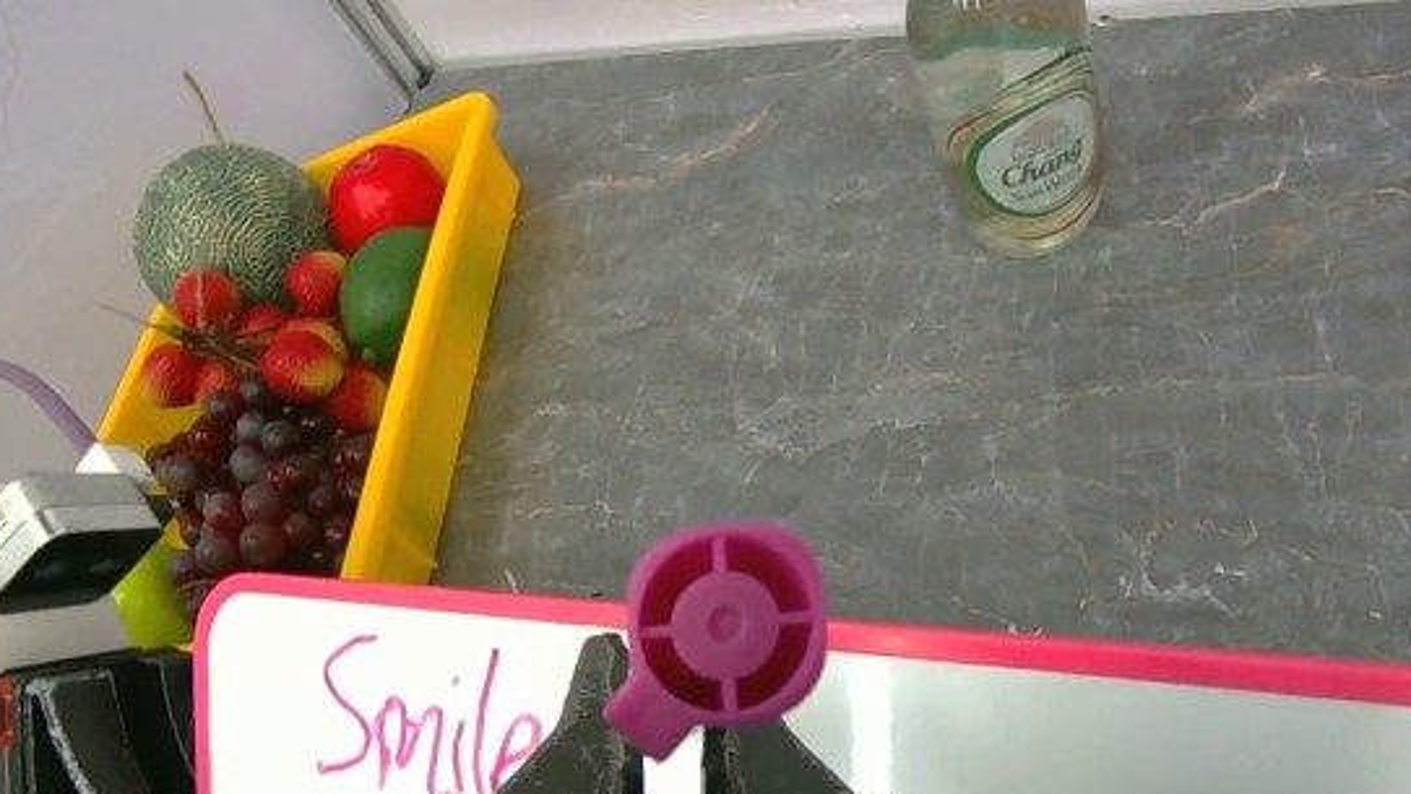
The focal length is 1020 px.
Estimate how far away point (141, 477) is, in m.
0.34
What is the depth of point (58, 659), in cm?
31.6
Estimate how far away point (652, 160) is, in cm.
61.2
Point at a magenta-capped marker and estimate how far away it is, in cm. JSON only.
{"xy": [730, 594], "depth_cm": 9.4}
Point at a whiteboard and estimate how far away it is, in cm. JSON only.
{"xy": [365, 709], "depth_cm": 27.0}
